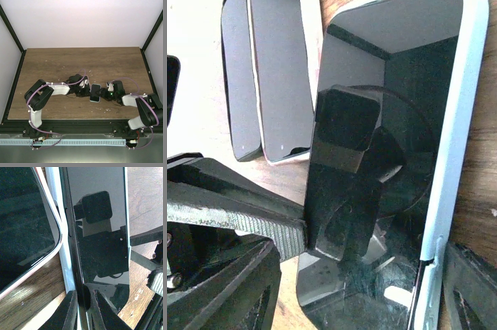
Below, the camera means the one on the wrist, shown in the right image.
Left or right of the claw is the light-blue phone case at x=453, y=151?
Right.
